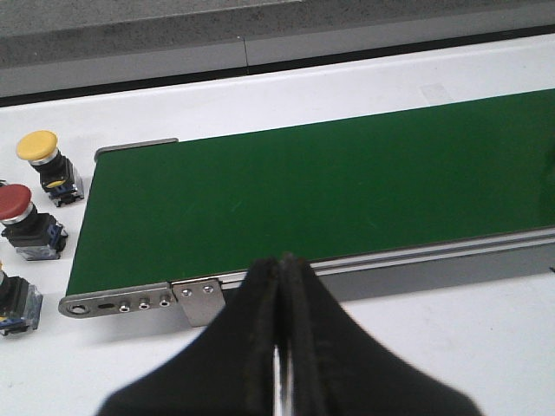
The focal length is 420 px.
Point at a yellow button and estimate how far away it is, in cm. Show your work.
Pixel: (37, 145)
Endpoints: (17, 145), (55, 145)
Apparent span = 55 - 17 = 38 px
Actual span ≈ 3.6 cm
Depth = focal length * actual span / apparent span = 420 * 3.6 / 38 = 39.8 cm
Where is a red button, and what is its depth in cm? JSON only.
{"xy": [14, 195], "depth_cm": 36.4}
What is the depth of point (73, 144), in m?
0.51
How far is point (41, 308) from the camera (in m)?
0.38
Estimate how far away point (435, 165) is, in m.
0.36
